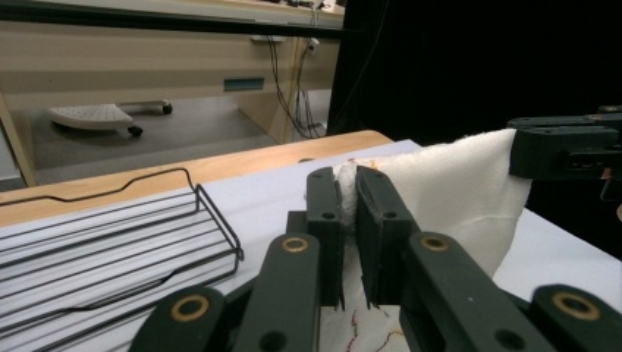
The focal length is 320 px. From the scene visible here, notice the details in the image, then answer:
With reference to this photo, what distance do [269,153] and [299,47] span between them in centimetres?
119.4

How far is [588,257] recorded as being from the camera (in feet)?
1.463

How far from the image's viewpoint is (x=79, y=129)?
1.650 metres

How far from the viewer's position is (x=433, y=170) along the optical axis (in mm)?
130

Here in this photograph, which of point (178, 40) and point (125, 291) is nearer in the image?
point (125, 291)

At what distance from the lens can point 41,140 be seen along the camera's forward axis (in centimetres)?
151.7

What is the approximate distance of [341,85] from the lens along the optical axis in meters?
1.548

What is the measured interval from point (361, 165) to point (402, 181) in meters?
0.018

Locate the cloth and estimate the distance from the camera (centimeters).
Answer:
[456, 192], 14.2 centimeters

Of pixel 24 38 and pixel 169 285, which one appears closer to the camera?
pixel 169 285

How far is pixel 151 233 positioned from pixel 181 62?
1.188m

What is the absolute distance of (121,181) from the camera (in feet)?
1.465

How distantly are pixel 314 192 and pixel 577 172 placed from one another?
0.136m

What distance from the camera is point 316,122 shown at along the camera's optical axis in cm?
201.7

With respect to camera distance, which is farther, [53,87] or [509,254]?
[53,87]

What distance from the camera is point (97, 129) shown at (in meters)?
1.568

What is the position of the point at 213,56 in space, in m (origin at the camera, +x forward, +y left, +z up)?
(1.407, 0.435, 0.532)

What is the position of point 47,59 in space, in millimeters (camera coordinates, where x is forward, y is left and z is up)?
(1080, 902, 400)
